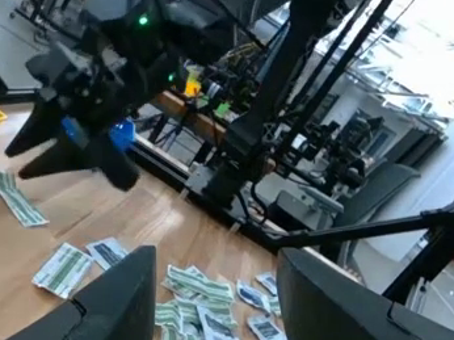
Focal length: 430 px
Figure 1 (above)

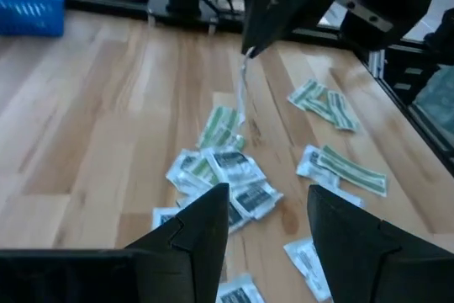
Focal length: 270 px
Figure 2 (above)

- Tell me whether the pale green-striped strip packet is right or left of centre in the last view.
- right
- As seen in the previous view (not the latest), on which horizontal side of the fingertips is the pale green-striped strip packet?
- left
